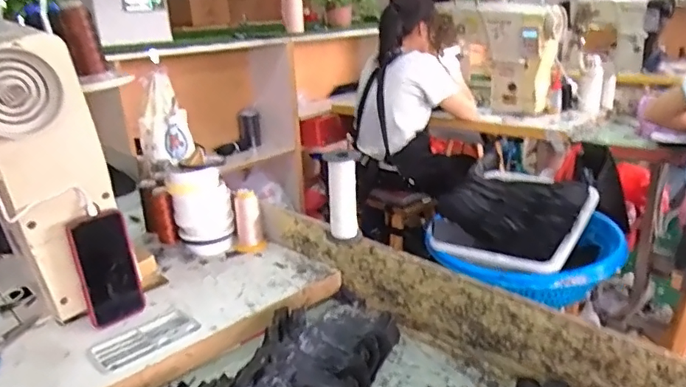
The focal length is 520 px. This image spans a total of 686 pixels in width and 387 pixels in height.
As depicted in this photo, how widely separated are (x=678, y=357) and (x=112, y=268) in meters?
0.740

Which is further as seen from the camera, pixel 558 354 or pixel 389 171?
pixel 389 171

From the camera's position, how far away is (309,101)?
279.2 cm

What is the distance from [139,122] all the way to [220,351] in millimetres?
1329

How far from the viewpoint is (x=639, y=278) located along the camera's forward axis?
2038mm

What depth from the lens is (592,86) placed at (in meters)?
2.015

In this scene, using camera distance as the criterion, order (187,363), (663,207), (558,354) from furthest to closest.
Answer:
(663,207)
(187,363)
(558,354)

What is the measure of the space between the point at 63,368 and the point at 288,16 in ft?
6.460

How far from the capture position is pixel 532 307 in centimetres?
64.3

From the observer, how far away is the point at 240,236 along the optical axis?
3.341ft

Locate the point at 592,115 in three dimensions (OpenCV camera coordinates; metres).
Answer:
(0.955, -0.298, 2.001)

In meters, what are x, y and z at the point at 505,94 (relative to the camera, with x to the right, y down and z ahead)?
(0.644, -0.393, 2.071)

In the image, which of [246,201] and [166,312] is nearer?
[166,312]

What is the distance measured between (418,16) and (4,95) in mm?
1602

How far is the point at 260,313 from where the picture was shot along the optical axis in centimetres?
79.7

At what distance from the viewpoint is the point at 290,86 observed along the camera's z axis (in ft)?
7.600

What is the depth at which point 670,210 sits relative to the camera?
199.4 cm

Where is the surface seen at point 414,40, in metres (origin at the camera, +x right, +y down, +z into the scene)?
(0.276, -0.585, 2.009)

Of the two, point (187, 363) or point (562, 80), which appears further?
point (562, 80)

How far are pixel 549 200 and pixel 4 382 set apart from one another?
1.320 meters

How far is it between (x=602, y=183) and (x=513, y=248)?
51.7 centimetres

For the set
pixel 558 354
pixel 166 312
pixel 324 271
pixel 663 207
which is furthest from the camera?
pixel 663 207

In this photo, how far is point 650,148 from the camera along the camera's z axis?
5.509 feet
